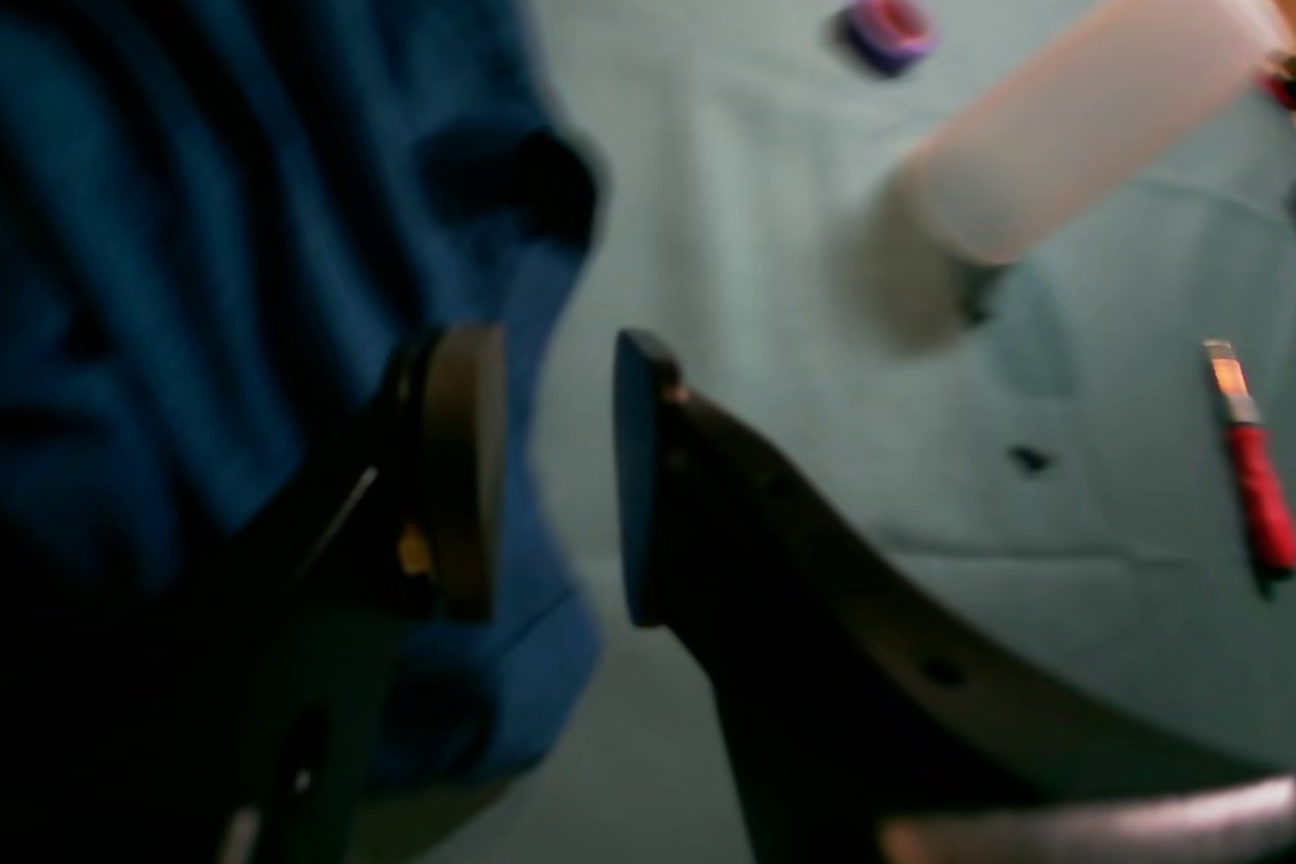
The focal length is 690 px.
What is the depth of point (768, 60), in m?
0.36
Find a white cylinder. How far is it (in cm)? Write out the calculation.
Pixel: (1075, 126)
Edges: (1046, 44), (1136, 169)
Apparent size = sqrt((1136 - 1046)^2 + (169 - 44)^2) = 154 px
True size ≈ 6.8 cm
Distance from the camera = focal length * true size / apparent size = 690 * 6.8 / 154 = 30.5 cm
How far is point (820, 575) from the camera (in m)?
0.06
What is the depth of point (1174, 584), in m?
0.32
